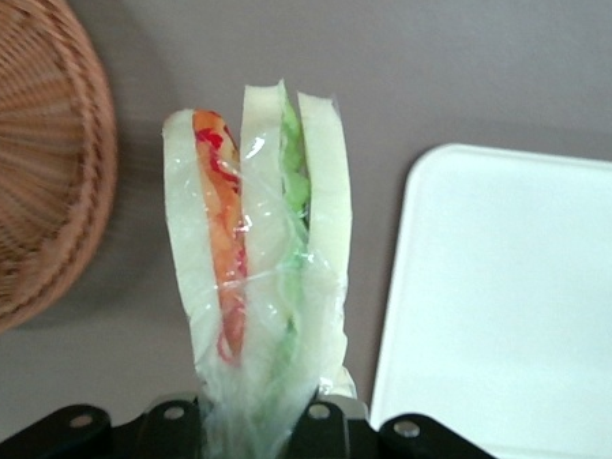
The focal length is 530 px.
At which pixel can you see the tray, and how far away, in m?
[567, 303], 0.407 m

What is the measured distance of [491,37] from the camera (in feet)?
1.168

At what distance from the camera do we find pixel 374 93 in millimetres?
371

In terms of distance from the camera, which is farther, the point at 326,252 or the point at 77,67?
the point at 77,67

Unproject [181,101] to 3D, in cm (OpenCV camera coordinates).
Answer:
(-8.9, -9.2, 37.7)

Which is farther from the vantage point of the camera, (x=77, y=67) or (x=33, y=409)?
(x=33, y=409)

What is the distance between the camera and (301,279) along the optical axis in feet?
0.443

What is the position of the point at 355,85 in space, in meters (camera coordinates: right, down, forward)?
(0.035, -0.103, 0.369)

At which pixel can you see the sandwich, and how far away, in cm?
[258, 263], 13.5 cm

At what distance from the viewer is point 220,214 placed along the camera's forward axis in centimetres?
13.7

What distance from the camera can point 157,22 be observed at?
0.362 m

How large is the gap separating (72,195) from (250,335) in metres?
0.302

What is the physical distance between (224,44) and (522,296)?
29.1 centimetres

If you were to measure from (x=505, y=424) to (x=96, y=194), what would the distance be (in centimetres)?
36.3

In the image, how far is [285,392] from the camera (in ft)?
0.397

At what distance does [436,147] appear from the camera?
1.241 ft

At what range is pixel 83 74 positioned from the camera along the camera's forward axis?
317 millimetres

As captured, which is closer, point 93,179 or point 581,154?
point 93,179

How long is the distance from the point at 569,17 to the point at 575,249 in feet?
0.553
